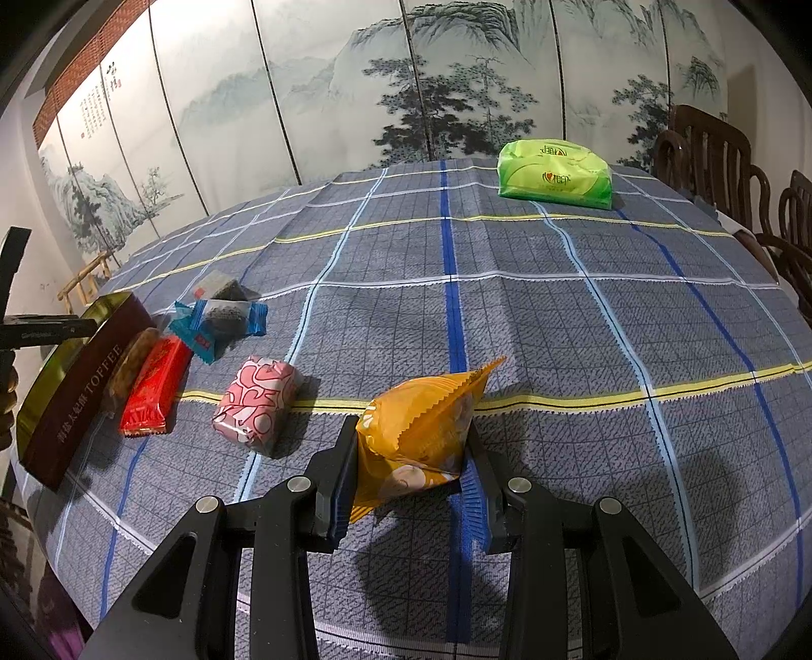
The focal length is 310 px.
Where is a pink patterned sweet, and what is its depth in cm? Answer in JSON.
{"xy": [249, 416], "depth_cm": 13.2}
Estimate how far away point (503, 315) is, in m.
0.18
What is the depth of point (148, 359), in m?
0.20
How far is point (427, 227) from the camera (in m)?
0.29
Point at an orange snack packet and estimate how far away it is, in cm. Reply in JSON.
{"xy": [412, 429], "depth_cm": 8.5}
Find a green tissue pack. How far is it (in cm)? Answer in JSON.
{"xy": [542, 170], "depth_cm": 28.1}
